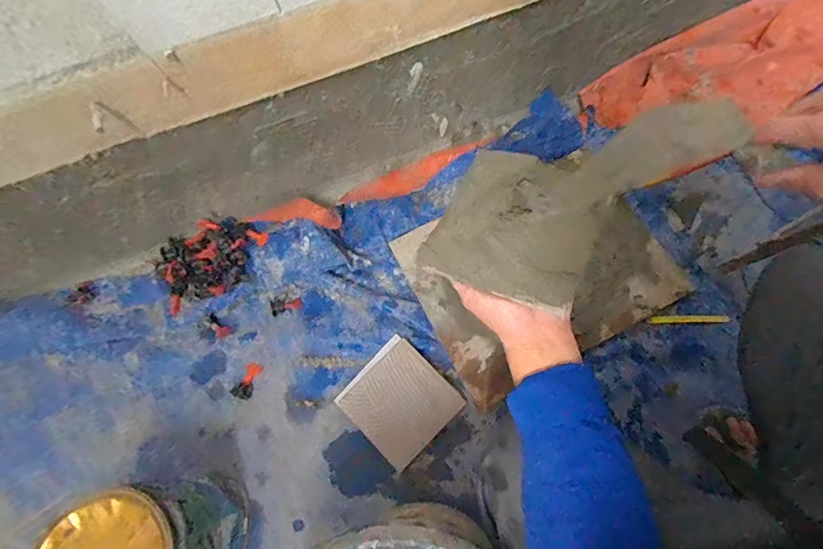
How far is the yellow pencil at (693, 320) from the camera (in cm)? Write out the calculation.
Edges: (647, 320), (730, 318)
Real size across the view ≈ 14.3 cm
Size in pixels = sqrt((730 - 647)^2 + (320 - 318)^2) = 83 px
Focal length ≈ 430 px
Distance from the camera = focal length * real size / size in pixels = 430 * 14.3 / 83 = 74.1 cm
